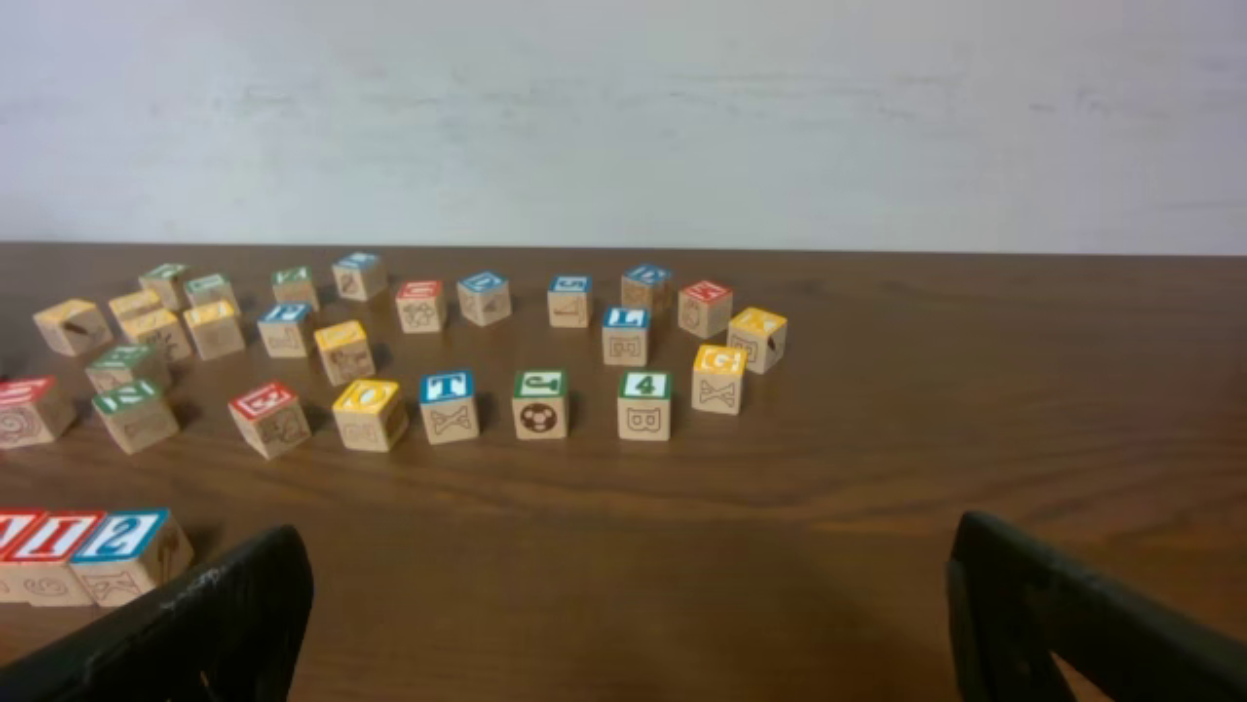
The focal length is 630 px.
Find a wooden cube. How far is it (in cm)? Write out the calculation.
Position in the image: (643, 387)
Endpoints: (644, 373), (644, 439)
Apparent size = 439 − 373 = 66 px
Real size ≈ 3.9 cm
Distance = focal length × real size / apparent size = 630 × 3.9 / 66 = 37.2 cm
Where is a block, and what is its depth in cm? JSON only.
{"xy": [137, 554], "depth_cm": 27.0}
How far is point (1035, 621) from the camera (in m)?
0.076
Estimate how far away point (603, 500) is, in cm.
33.3
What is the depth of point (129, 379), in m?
0.402
